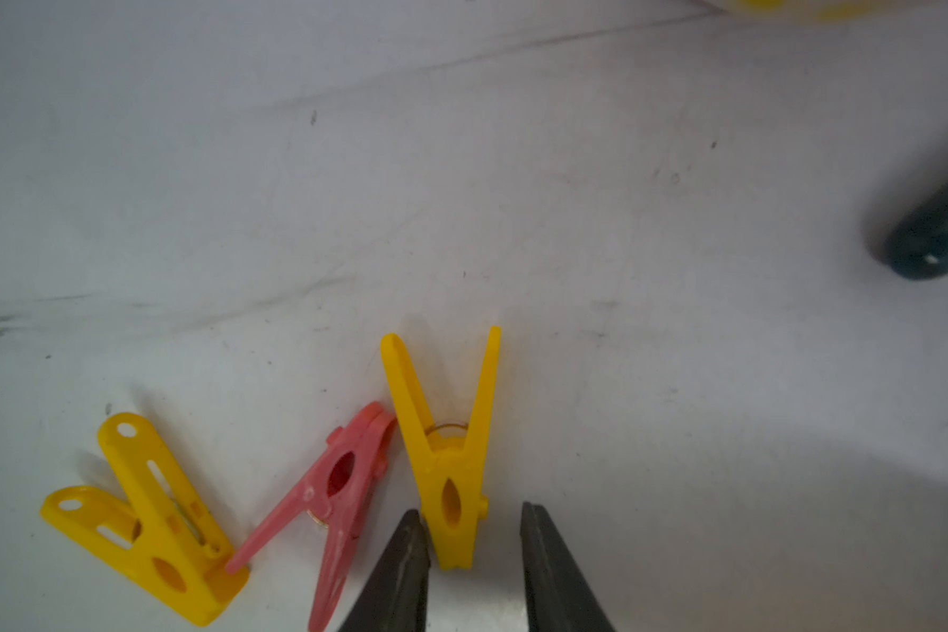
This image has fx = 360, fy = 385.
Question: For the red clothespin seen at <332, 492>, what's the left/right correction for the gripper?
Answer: left by 32mm

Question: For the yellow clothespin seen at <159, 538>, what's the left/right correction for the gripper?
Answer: left by 76mm

